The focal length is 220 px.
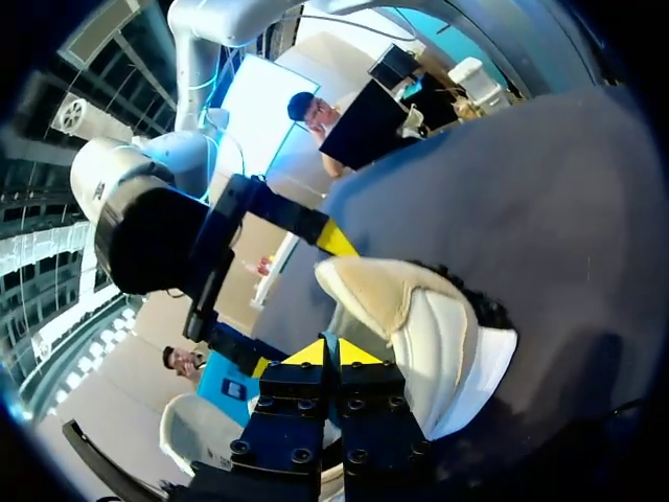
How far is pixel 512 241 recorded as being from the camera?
0.132 m

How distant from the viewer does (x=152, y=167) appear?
0.136 meters

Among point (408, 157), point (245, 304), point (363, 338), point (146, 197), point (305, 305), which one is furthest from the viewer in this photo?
point (245, 304)

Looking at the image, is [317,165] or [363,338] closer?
[363,338]

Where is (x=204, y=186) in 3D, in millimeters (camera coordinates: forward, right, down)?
(277, -190, -103)

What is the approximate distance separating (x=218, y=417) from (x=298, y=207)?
14.8 cm

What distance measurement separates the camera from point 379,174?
0.493m

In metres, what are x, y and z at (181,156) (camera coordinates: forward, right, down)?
(0.214, -0.194, -0.128)

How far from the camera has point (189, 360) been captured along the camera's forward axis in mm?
1266

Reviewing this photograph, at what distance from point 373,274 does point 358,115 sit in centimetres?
81.0

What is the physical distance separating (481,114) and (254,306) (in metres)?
2.545

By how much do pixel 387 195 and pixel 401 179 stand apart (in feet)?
0.137

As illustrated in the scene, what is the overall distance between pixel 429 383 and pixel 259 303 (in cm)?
182.2

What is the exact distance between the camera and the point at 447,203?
0.229m

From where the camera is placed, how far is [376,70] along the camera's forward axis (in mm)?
1744

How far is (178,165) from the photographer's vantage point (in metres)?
0.211

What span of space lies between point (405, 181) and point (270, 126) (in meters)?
1.612

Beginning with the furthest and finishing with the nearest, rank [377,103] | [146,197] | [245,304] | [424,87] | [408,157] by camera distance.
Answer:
[245,304] → [424,87] → [377,103] → [408,157] → [146,197]

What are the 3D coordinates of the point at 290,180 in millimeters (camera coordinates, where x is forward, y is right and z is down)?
(1989, -406, -716)

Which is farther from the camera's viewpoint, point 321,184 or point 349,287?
point 321,184

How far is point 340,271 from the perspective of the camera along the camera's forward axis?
0.088 m

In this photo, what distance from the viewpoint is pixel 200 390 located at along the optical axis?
1.013 feet

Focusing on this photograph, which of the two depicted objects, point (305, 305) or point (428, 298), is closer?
point (428, 298)
